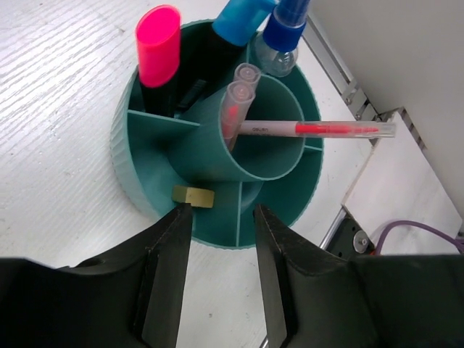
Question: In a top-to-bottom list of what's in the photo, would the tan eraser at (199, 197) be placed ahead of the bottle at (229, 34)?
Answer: no

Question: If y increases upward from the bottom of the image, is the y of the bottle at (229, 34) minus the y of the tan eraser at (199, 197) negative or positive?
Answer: positive

